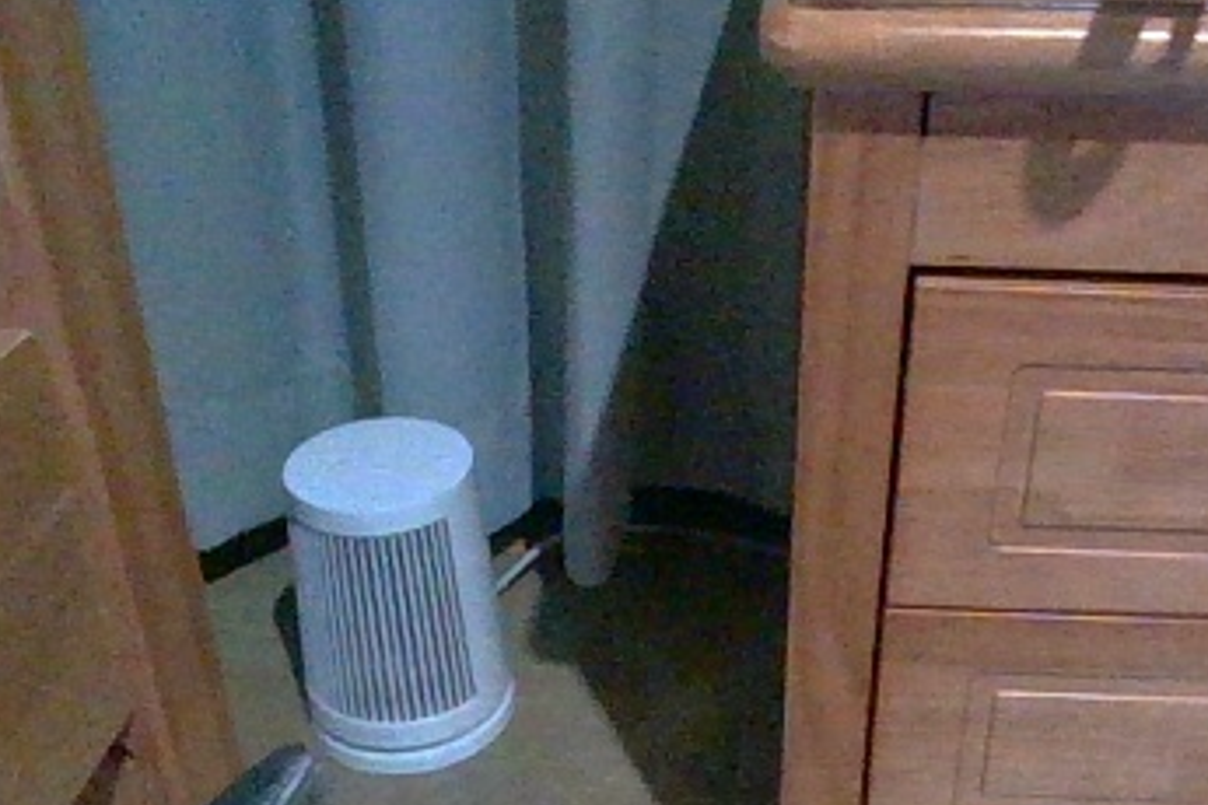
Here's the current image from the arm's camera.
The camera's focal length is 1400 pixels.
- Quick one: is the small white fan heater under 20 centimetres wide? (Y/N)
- Y
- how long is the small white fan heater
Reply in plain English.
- Roughly 21.6 centimetres at its longest.
